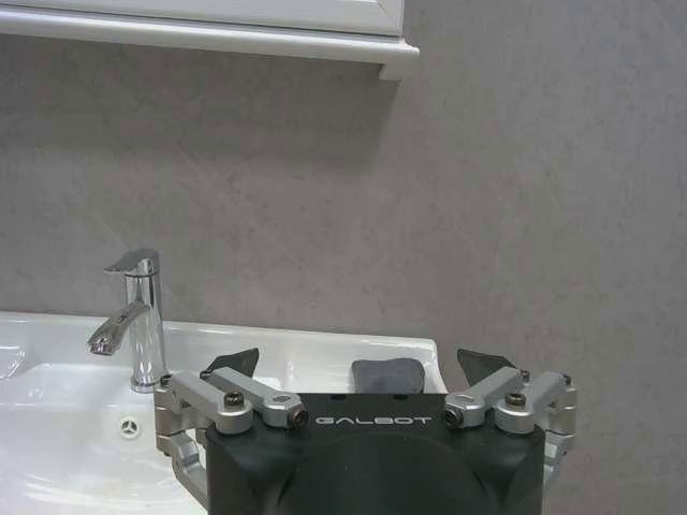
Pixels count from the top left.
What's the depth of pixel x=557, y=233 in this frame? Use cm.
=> 60.3 cm.
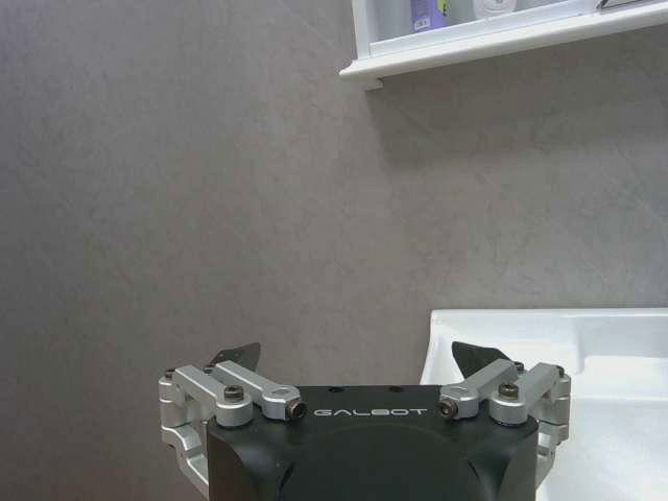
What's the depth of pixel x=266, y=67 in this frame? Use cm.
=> 67.5 cm.
